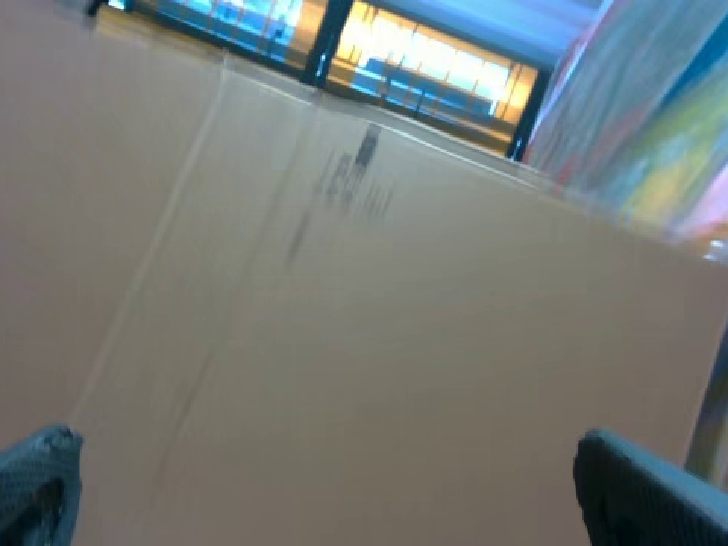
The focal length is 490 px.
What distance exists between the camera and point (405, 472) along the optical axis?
670 millimetres

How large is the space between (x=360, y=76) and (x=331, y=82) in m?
0.136

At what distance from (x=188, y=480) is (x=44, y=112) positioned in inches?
22.47

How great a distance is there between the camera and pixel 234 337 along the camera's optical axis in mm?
678

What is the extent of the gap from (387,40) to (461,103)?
45.1 centimetres

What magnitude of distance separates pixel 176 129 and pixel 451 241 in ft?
1.423

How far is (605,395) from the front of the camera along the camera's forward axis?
70.1cm

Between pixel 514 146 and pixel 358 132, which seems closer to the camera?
pixel 358 132

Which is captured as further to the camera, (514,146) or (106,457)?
(514,146)

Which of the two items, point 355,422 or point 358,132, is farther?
point 358,132

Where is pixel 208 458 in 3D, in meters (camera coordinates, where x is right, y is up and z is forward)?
(-0.211, -0.252, 0.656)

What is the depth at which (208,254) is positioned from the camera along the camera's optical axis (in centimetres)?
69.0

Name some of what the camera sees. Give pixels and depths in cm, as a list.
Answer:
- cardboard wall (345, 273): 69.7 cm

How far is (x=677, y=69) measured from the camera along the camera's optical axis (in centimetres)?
123.0

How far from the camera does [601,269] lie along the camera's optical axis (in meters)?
0.724

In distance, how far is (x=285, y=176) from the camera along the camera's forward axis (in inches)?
27.96

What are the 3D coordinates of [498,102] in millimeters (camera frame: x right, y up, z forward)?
(618, 789, 2295)

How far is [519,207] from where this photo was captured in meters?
0.726
